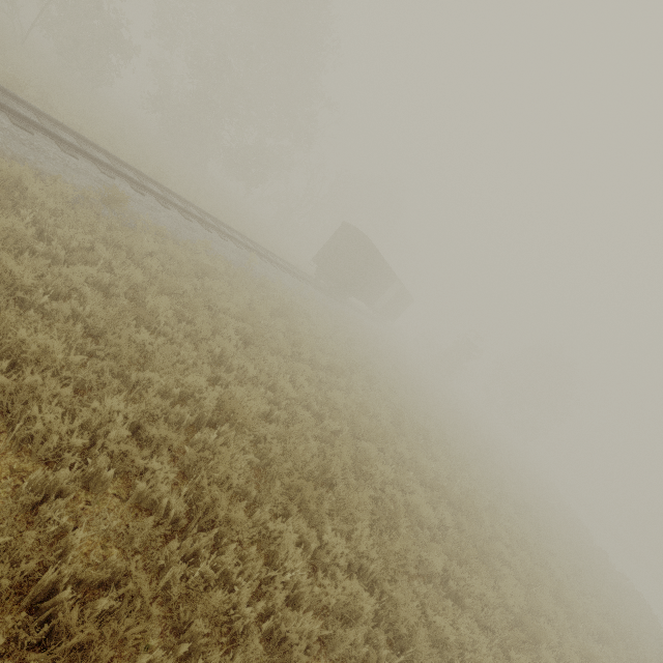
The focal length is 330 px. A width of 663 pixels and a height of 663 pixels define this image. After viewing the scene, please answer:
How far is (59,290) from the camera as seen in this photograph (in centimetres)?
513

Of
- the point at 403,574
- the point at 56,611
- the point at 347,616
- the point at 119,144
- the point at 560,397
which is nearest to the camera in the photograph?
the point at 56,611

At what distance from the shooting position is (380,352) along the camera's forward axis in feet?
76.1

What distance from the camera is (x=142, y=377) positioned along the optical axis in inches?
192

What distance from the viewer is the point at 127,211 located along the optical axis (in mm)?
9234

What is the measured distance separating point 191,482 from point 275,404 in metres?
3.34

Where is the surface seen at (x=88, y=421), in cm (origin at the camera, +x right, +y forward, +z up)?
(-275, 375, -101)

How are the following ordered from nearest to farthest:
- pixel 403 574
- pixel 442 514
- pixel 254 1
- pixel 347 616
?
pixel 347 616 → pixel 403 574 → pixel 442 514 → pixel 254 1

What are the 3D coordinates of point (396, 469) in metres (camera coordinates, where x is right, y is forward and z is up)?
(1.75, 8.98, -3.74)

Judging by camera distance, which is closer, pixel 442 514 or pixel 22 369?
pixel 22 369

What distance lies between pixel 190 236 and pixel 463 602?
12.4 m

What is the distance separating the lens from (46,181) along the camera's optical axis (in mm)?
7059

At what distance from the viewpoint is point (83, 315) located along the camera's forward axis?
16.5 ft

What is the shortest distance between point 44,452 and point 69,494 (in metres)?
0.52

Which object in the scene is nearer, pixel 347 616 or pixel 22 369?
pixel 22 369

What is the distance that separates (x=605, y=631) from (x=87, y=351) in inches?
609

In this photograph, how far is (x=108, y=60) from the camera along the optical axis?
68.6 feet

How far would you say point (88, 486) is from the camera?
345 cm

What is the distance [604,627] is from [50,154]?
20227 millimetres

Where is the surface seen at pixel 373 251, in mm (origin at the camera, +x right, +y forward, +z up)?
(2899, 22906, 5548)

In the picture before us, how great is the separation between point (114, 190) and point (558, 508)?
3357cm

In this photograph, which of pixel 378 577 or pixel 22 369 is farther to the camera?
pixel 378 577

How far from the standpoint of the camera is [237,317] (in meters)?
9.05
